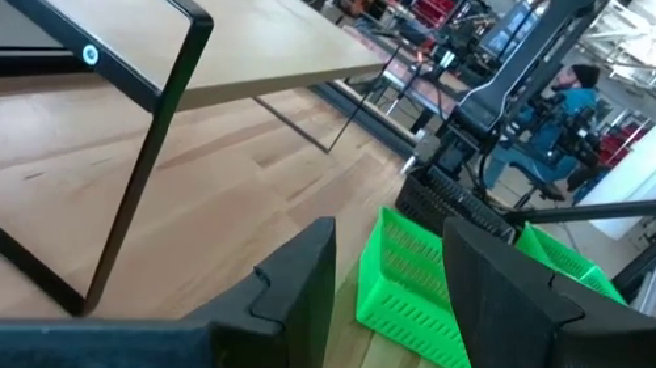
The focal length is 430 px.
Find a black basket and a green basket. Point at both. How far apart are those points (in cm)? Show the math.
Black basket: at (432, 199), depth ≈ 57.4 cm
Green basket: at (537, 244), depth ≈ 61.9 cm
Offset across the image ≈ 17.6 cm
Depth offset = 61.9 − 57.4 = 4.5 cm
Distance = √(offset across the image² + depth offset²) = √(17.6² + 4.5²) = 18.2 cm
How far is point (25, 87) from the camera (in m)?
0.349
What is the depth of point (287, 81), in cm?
27.0
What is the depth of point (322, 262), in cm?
8.0
